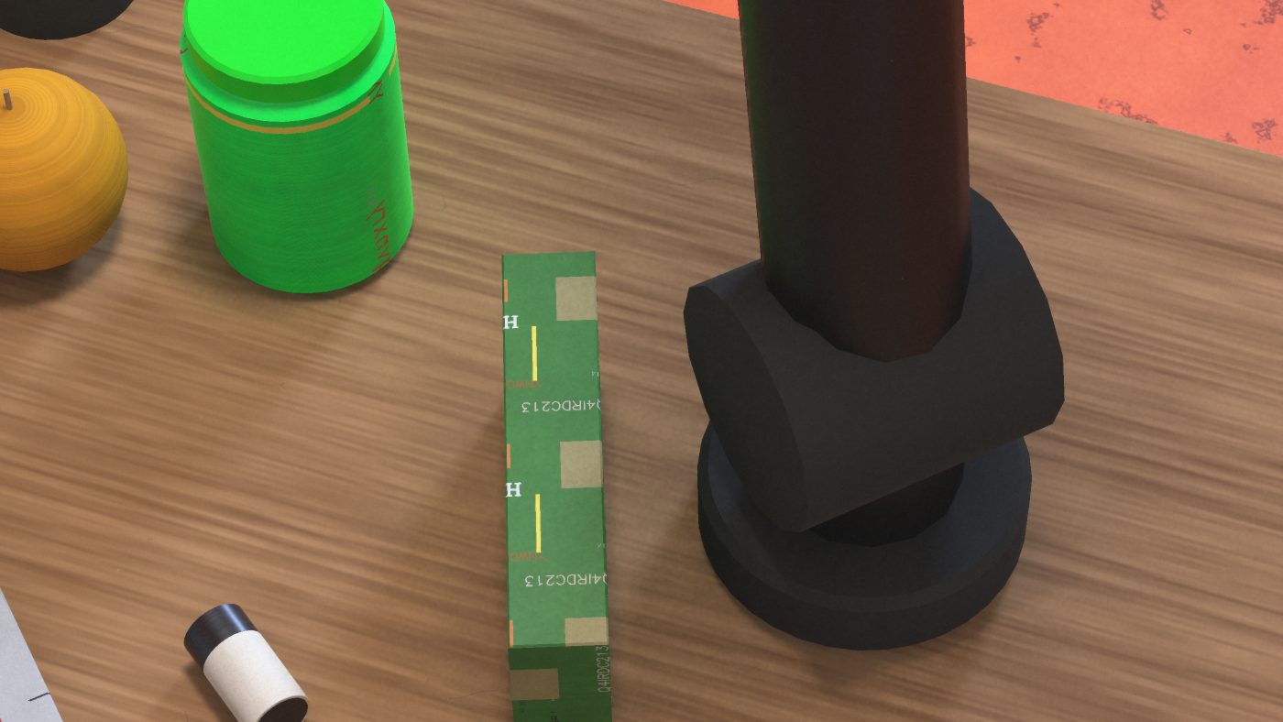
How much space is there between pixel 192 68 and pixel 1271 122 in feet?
3.823

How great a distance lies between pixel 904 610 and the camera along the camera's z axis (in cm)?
130.6

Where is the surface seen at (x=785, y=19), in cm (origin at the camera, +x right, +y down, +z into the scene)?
(4.7, -11.1, 113.2)

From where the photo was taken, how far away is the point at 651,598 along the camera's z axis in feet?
4.415

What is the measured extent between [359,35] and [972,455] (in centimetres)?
28.7

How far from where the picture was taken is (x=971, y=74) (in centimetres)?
238.2

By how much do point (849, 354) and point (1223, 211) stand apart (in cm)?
28.9

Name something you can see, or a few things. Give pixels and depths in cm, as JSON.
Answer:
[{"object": "box", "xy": [554, 490], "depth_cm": 126.8}]

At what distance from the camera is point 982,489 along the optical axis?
133.2 centimetres

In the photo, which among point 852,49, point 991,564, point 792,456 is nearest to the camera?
point 852,49

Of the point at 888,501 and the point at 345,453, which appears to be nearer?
the point at 888,501

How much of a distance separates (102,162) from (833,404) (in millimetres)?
350

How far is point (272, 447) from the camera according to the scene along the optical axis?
4.563ft

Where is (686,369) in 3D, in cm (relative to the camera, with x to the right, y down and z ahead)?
(1.8, 0.4, 141.1)

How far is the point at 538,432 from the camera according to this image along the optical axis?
1283 mm

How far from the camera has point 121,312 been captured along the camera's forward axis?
1432 millimetres

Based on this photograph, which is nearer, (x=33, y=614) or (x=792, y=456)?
(x=792, y=456)

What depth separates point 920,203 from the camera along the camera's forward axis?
46.69 inches
